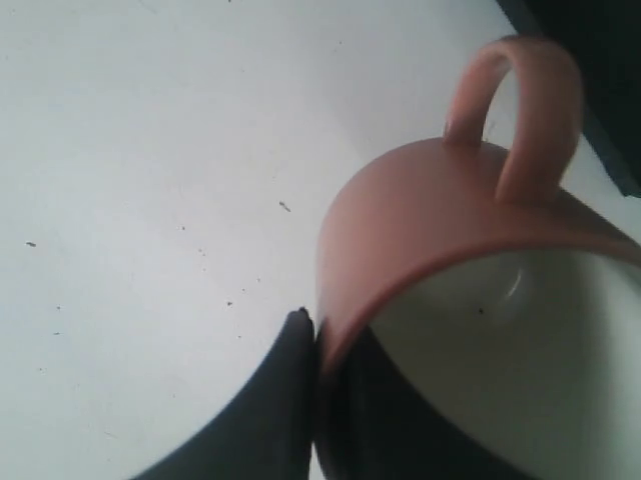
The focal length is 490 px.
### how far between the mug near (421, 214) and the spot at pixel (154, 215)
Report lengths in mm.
About 198 mm apart.

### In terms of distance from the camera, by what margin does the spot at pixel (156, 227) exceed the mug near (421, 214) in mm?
About 166 mm further away.

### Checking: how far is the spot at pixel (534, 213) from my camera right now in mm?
94 mm or so.

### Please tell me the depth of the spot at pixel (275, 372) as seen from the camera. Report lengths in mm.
About 87 mm from the camera.

